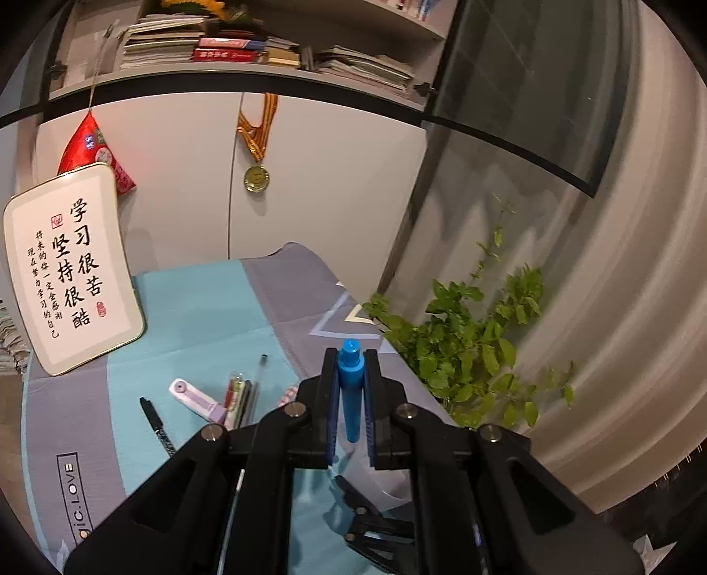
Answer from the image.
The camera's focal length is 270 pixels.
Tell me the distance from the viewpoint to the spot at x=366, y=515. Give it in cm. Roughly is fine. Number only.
16

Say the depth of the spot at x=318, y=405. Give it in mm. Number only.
82

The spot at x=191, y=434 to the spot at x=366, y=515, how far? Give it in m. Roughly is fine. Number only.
0.19

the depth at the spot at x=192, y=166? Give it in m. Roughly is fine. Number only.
0.46

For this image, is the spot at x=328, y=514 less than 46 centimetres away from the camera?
yes

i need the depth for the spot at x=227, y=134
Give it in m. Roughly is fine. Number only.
0.45

